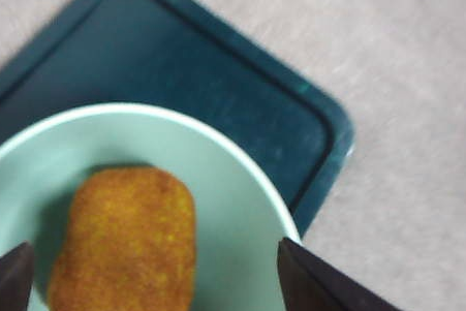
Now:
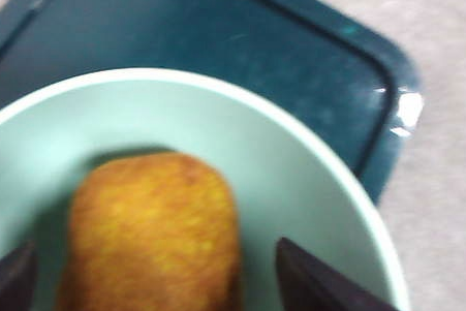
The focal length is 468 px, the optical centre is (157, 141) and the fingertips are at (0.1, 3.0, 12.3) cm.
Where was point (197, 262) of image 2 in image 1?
[162, 249]
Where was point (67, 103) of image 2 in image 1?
[80, 126]
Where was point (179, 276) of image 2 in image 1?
[147, 257]
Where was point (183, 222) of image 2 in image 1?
[155, 219]
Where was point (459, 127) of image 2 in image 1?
[382, 173]
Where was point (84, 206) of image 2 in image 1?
[82, 201]
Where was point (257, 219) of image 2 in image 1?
[211, 224]
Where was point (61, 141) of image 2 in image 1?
[69, 152]
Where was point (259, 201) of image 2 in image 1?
[214, 211]
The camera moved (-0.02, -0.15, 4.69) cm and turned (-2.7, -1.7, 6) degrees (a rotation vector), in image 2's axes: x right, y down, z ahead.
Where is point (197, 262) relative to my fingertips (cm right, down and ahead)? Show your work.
Match in image 1: (162, 249)
Lens distortion: small
With the camera's turn undone = (162, 249) rotated by (2.7, 1.7, -6) degrees = (186, 224)
Disparity in y = 224 - 262 = -38 px
Pixels from centre = 224 - 141 = 83 px
Depth = (focal length × move down - pixels from centre × move ahead) / disparity = (468 × (-0.15) - 83 × 4.69) / (-38) = (-70.2 - 389.27) / (-38) = -459.47 / (-38) = 12.1 cm
Right of the camera = (x - centre x) × depth / focal length = (197 - 157) × 12.1 / 468 = 1.0 cm
Down from the camera = (y - centre y) × depth / focal length = (262 - 141) × 12.1 / 468 = 3.1 cm
From the fingertips = (right, down, depth) - fingertips = (1.0, 3.1, 12.1) - (0.1, 3.0, 12.3) = (0.9, 0.1, -0.2) cm
Would closing now pinch that exact spot? yes
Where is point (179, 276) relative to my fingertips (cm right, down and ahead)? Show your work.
Match in image 1: (147, 257)
Lens distortion: small
With the camera's turn undone = (147, 257) rotated by (2.7, 1.7, -6) degrees = (172, 234)
Disparity in y = 234 - 276 = -42 px
Pixels from centre = 234 - 141 = 93 px
Depth = (focal length × move down - pixels from centre × move ahead) / disparity = (468 × (-0.15) - 93 × 4.69) / (-42) = (-70.2 - 436.17) / (-42) = -506.37 / (-42) = 12.1 cm
Right of the camera = (x - centre x) × depth / focal length = (179 - 157) × 12.1 / 468 = 0.6 cm
Down from the camera = (y - centre y) × depth / focal length = (276 - 141) × 12.1 / 468 = 3.5 cm
From the fingertips = (right, down, depth) - fingertips = (0.6, 3.5, 12.1) - (0.1, 3.0, 12.3) = (0.5, 0.5, -0.2) cm
Would closing now pinch that exact spot? yes
